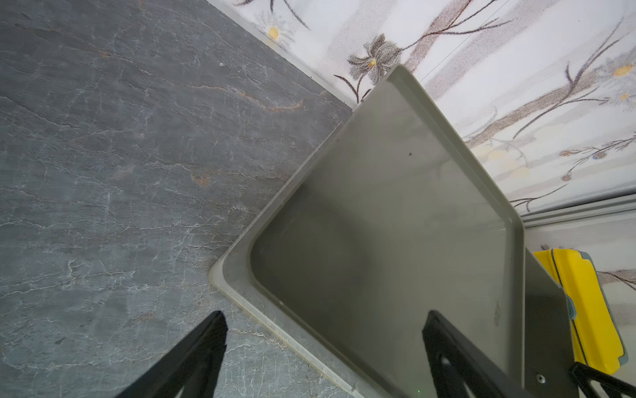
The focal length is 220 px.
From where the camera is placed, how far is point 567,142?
495 mm

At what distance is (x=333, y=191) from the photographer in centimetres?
12.1

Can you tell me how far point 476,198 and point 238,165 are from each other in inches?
11.05

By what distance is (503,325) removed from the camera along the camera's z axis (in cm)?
16.4

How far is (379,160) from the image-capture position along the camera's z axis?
5.76 inches

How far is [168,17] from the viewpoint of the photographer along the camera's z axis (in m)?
0.32

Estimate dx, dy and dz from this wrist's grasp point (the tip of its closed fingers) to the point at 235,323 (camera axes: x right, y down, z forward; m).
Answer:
(-0.101, 0.086, 0.161)

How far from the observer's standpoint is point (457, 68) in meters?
0.42

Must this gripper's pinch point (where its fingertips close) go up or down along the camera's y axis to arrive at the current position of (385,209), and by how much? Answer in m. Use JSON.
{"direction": "up", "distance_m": 0.043}

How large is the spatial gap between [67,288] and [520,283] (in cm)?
39.1

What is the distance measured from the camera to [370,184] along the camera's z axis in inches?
5.38

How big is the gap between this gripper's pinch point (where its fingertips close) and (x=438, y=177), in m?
0.14

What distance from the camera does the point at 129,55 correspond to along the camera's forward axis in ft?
0.91

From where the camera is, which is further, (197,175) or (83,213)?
(197,175)

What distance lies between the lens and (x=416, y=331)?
124 mm

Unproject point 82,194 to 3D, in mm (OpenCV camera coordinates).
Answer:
(-239, -2, 221)

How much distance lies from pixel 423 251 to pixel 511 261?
0.370ft

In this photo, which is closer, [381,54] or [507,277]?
[507,277]

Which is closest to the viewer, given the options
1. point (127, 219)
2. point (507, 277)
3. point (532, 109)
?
point (507, 277)

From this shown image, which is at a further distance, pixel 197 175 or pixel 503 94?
pixel 503 94

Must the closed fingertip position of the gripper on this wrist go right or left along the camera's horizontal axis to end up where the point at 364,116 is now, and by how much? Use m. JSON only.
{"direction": "right", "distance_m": 0.028}

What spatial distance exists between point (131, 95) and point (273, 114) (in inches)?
7.03

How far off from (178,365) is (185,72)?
352 mm

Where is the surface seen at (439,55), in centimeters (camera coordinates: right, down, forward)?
(21.1, -24.1, 40.4)

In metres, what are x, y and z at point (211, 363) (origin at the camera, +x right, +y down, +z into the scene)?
(-0.042, 0.059, 0.084)

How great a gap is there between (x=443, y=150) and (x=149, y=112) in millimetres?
331

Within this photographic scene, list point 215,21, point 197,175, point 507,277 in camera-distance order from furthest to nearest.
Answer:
point 215,21 > point 197,175 > point 507,277
